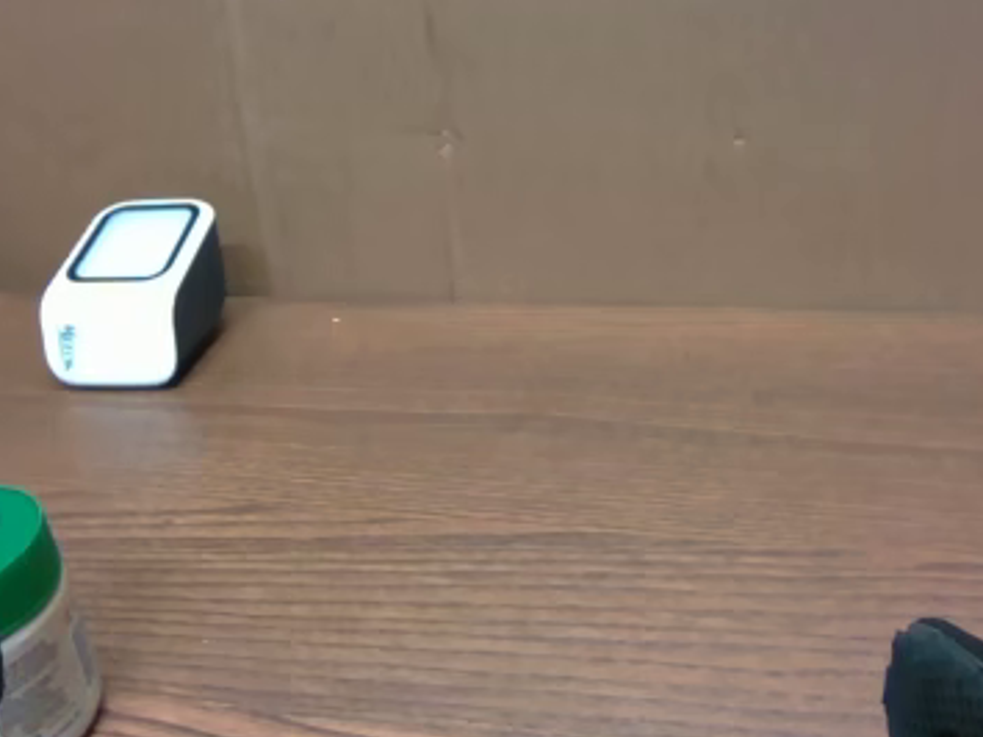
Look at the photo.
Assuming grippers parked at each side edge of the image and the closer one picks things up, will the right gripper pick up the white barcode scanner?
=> no
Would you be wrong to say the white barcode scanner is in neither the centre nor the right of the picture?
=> no
